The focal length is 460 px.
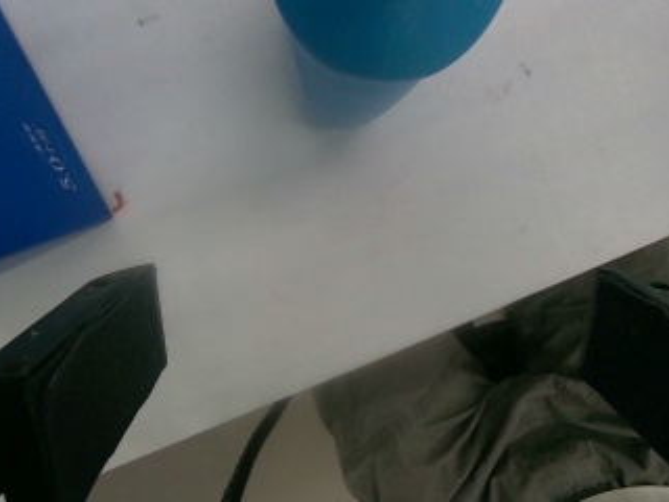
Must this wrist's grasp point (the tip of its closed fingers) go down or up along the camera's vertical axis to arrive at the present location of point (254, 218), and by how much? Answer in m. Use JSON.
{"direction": "up", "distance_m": 0.026}

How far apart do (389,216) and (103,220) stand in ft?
0.507

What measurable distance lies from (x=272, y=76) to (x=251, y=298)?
0.122m

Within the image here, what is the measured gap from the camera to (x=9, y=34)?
217 mm

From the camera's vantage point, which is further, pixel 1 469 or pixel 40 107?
pixel 40 107

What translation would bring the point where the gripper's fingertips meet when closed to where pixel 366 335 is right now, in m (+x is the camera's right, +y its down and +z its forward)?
(0.012, 0.043, 0.157)

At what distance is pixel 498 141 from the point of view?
0.252 m

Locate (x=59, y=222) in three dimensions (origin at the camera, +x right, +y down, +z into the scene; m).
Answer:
(-0.121, -0.012, 0.196)

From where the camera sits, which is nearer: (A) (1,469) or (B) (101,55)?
(A) (1,469)

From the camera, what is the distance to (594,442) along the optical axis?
40.0 cm

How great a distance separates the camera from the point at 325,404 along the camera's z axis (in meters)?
0.435

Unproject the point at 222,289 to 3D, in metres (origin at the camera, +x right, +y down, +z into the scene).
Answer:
(-0.064, 0.022, 0.259)

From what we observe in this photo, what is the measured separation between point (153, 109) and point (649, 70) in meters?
0.268

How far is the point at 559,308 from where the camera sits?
44.5 centimetres

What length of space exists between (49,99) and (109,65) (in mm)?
35

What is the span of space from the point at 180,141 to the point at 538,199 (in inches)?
7.93

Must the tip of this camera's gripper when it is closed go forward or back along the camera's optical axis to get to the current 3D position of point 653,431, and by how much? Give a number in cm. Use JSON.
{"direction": "back", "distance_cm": 3.6}

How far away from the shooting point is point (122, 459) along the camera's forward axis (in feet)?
0.912

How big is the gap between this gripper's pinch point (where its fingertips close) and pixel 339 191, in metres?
0.144

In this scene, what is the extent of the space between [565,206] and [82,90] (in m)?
0.271

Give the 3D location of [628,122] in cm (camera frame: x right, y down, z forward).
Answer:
(16.4, -7.2, 25.5)

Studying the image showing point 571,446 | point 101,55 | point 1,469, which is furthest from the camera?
point 571,446

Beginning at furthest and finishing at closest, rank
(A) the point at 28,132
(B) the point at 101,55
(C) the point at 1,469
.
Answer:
(B) the point at 101,55 → (A) the point at 28,132 → (C) the point at 1,469

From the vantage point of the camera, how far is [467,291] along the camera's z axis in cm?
27.0

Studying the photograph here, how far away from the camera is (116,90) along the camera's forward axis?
0.763 feet

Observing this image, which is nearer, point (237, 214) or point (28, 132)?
point (28, 132)

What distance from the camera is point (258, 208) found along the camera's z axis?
251 millimetres
